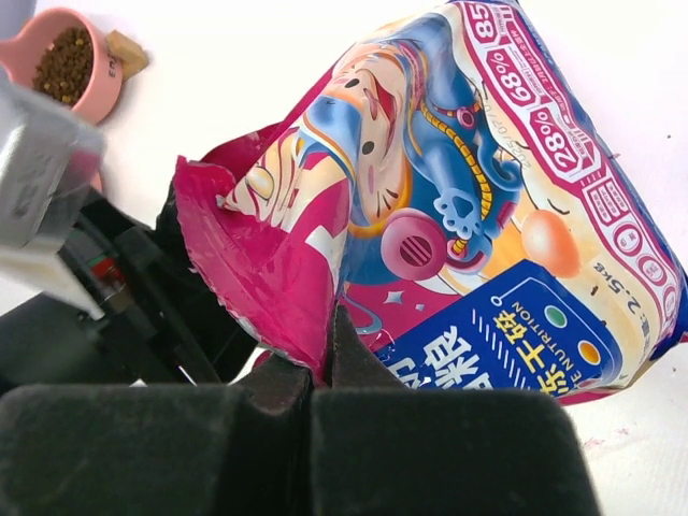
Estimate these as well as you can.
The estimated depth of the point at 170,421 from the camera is 33mm.
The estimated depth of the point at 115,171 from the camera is 510mm.
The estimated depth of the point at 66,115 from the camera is 128mm.
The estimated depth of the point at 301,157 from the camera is 143mm.
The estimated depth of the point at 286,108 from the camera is 450mm.
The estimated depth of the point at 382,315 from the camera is 189mm.
